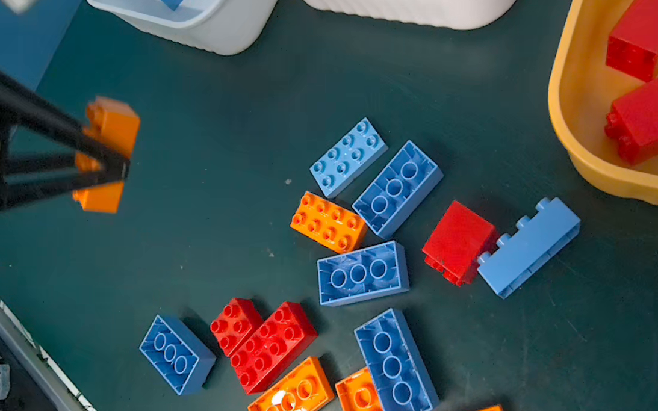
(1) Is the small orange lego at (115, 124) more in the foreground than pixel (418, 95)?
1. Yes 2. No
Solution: 1
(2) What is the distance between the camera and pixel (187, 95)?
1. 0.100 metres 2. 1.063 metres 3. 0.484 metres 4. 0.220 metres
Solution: 3
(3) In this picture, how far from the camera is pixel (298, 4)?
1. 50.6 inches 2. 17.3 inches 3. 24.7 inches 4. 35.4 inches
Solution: 2
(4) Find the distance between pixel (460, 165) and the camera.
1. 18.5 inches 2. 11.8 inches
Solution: 2
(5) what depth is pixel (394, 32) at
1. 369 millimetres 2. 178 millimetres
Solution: 1
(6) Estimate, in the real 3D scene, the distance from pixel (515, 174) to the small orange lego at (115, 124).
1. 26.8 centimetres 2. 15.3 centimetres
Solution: 1
